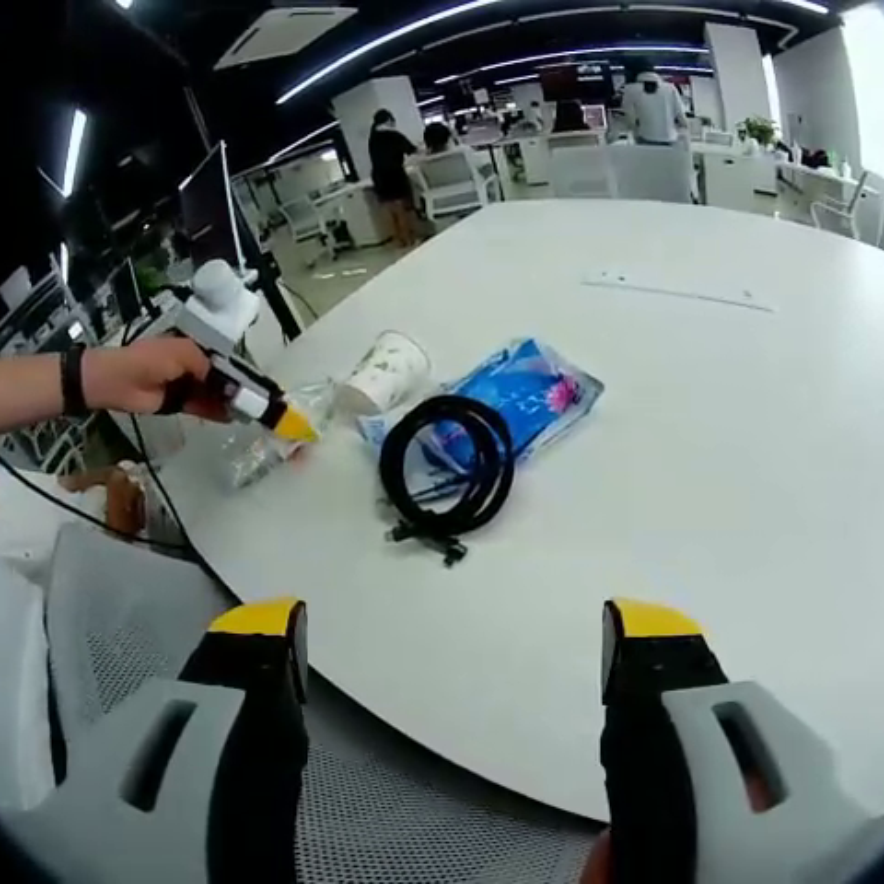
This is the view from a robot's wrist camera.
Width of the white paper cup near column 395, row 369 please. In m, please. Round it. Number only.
0.06
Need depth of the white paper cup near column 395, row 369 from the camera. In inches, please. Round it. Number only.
15
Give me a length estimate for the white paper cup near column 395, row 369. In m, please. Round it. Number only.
0.09
